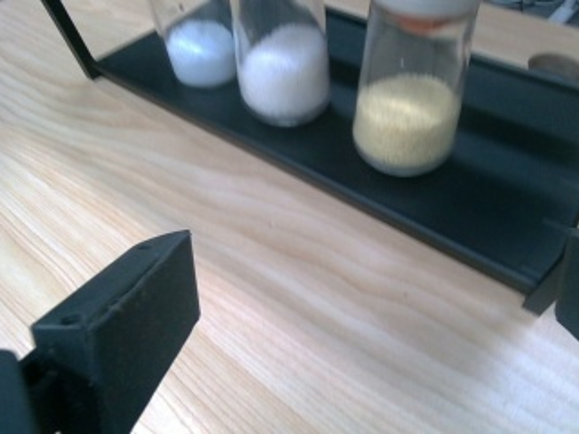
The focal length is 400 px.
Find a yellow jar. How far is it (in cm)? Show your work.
Location: (408, 116)
Edge pixels: (361, 77), (463, 92)
Size in the image = √((463 − 361)² + (92 − 77)²) = 103 px
Physical size ≈ 5.7 cm
Depth = focal length × physical size ÷ size in the image = 400 × 5.7 ÷ 103 = 22.1 cm
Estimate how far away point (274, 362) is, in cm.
18.9
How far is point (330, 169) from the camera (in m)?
0.260
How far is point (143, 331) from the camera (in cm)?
6.7
